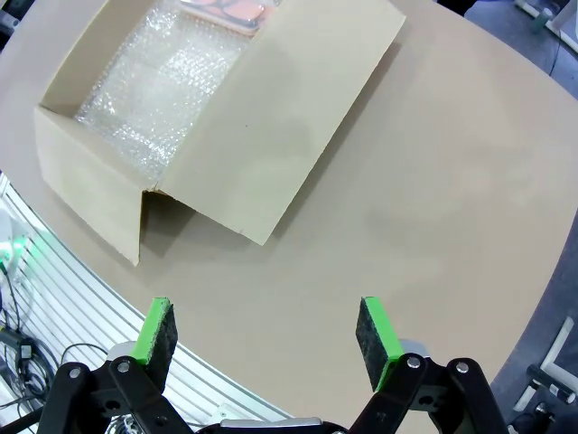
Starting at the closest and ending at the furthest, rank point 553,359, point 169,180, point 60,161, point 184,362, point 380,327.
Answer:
point 380,327
point 169,180
point 60,161
point 184,362
point 553,359

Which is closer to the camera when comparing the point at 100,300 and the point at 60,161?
the point at 60,161

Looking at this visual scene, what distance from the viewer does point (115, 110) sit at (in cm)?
41.2

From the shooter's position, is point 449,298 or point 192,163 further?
point 449,298

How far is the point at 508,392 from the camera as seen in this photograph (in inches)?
42.36

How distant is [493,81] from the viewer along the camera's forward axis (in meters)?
0.353

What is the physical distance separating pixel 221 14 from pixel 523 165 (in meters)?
0.449

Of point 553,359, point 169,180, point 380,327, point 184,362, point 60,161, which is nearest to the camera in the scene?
point 380,327

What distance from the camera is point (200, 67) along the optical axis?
399 mm

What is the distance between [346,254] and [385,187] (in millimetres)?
90

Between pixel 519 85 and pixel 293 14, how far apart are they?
0.324 metres

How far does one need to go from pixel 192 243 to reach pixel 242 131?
0.160 meters

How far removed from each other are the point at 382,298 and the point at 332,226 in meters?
0.103

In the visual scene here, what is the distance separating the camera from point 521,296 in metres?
0.337

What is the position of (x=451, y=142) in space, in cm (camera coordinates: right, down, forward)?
(19.8, -10.0, 35.8)

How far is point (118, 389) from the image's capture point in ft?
0.258

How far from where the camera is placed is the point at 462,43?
14.20 inches

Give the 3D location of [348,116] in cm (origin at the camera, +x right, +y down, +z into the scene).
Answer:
(7.0, -13.0, 37.6)

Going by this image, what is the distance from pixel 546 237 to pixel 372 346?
1.244ft

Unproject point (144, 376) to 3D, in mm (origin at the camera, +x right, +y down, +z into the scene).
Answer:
(-43, 45, 83)

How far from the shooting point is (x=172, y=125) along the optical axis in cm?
39.7

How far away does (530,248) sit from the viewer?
0.338m

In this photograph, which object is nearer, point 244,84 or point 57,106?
point 244,84
